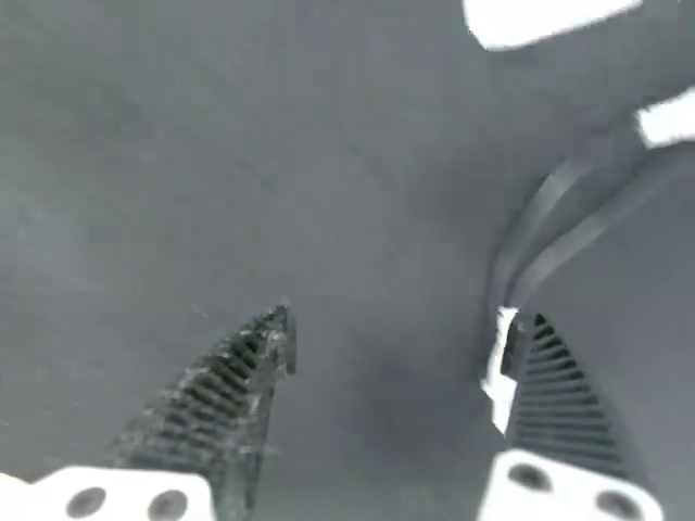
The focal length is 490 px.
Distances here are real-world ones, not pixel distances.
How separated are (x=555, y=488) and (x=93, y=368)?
0.185m

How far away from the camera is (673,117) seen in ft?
0.594

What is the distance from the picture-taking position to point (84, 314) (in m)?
0.194

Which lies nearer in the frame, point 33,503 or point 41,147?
point 33,503

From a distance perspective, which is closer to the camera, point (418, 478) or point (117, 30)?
point (117, 30)

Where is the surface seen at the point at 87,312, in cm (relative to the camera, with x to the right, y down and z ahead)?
(-9.9, 2.3, 19.4)

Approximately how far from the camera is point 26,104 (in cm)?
16.6

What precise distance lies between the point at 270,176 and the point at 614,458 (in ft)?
0.445

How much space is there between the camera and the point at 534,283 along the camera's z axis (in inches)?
7.98

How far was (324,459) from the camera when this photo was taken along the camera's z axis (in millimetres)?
228

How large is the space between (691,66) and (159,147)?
0.191 m

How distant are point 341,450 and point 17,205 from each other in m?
0.166

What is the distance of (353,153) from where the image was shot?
179mm

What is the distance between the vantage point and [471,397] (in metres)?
0.222

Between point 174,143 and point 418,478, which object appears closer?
point 174,143

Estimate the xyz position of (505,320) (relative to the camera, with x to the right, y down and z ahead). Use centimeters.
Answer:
(6.8, 2.8, 20.4)

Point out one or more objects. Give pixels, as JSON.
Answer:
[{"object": "white socket", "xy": [543, 16]}]

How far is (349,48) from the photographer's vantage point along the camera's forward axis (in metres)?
0.166
